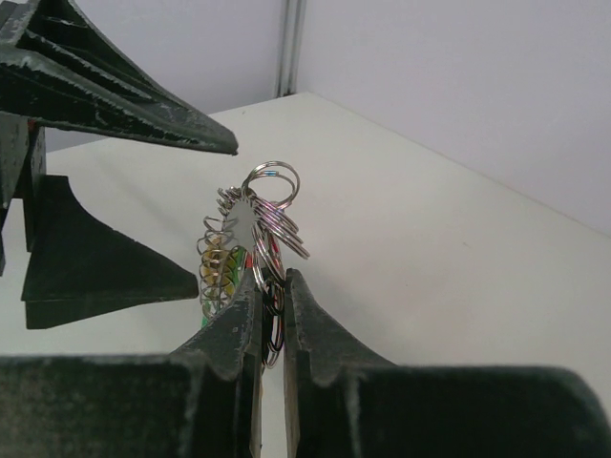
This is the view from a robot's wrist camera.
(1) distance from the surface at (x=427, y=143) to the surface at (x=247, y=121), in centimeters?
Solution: 29.3 centimeters or so.
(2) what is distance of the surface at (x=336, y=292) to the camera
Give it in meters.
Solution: Roughly 0.402 meters from the viewpoint.
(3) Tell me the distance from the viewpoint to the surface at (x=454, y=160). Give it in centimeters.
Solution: That's 64.7 centimeters.
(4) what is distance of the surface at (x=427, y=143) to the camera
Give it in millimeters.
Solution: It's 668 millimeters away.
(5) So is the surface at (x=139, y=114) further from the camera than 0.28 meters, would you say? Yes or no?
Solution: No
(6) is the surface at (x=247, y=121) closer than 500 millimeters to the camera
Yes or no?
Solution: No
